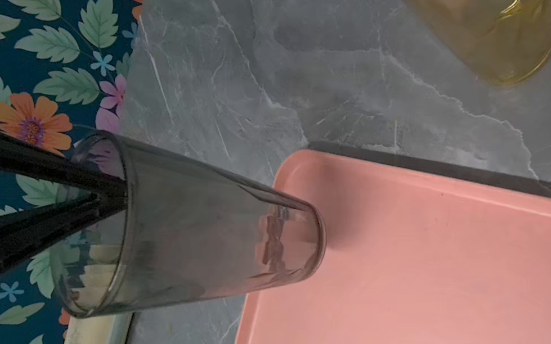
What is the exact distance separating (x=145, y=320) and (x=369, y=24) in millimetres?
416

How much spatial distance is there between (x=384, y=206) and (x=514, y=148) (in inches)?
4.13

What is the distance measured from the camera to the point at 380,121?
31.6 centimetres

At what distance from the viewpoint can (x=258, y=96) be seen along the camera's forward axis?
1.432 ft

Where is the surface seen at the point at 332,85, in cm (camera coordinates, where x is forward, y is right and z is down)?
(36.4, 5.6, -7.5)

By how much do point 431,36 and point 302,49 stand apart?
140 millimetres

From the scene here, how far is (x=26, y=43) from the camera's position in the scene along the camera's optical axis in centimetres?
65.2

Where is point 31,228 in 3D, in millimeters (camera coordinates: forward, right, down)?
(211, -109, 27)

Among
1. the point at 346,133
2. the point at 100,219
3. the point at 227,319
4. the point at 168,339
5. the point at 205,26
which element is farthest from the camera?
the point at 205,26

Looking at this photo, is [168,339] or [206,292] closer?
[206,292]

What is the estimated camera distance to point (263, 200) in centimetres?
25.3

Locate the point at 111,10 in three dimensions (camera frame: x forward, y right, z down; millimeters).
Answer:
(712, -236, -226)

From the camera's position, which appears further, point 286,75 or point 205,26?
point 205,26

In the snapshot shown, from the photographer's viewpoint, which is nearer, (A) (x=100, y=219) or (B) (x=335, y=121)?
(A) (x=100, y=219)

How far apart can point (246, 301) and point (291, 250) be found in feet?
0.435

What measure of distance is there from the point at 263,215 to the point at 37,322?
1.886 feet

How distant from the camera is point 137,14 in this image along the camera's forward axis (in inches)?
29.03

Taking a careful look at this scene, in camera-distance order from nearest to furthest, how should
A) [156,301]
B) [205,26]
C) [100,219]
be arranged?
[156,301], [100,219], [205,26]

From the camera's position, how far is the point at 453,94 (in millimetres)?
273

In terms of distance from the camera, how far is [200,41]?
535 millimetres

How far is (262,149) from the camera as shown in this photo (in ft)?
1.362

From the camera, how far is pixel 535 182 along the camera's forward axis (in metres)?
0.217

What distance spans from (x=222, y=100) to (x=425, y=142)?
0.267 meters
